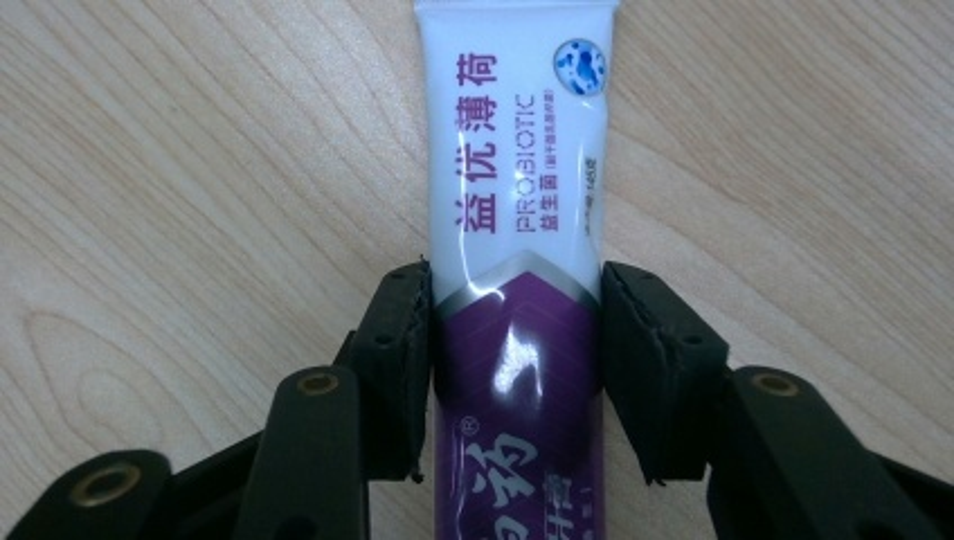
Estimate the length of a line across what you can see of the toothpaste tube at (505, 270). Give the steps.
Real size: about 3.1 cm
Opposite edges: (433, 270), (601, 270)
Size in the image = 601 - 433 = 168 px
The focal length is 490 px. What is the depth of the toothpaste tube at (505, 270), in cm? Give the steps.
Depth = focal length * real size / size in the image = 490 * 3.1 / 168 = 9.0 cm
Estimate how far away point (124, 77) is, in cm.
12.3
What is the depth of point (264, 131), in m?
0.121
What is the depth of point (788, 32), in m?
0.115
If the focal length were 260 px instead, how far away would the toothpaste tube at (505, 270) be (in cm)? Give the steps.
Depth = focal length * real size / size in the image = 260 * 3.1 / 168 = 4.8 cm
